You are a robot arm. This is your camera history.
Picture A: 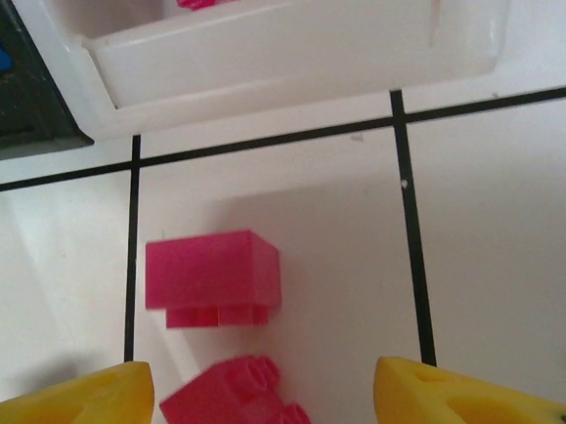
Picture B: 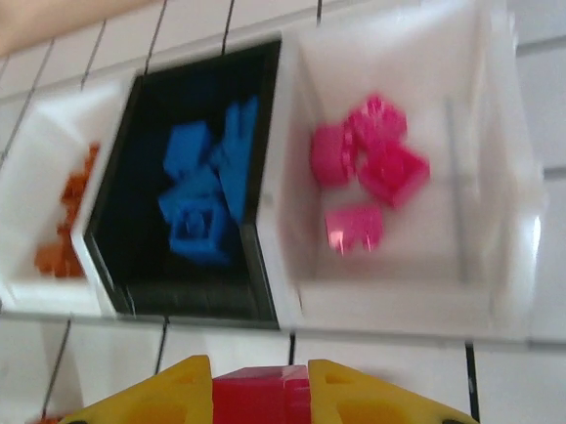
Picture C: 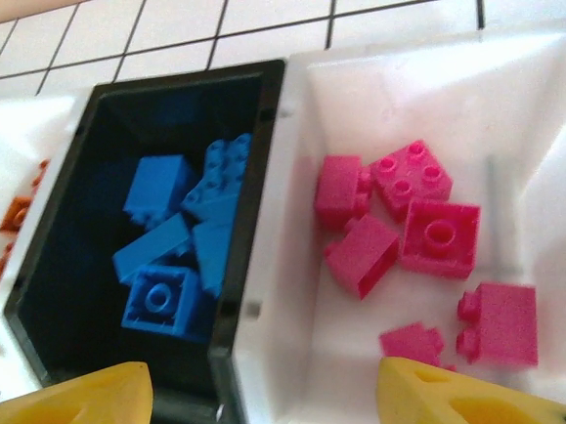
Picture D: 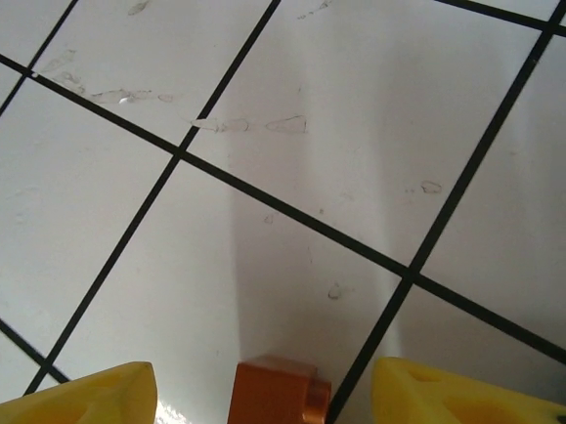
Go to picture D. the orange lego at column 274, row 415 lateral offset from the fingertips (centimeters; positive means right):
+0.3
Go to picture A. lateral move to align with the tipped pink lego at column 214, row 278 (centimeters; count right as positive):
-1.2
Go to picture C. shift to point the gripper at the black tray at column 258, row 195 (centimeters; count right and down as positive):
[+0.0, -1.7]
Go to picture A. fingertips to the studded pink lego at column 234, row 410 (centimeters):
1.0
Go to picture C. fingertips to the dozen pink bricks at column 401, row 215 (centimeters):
13.8
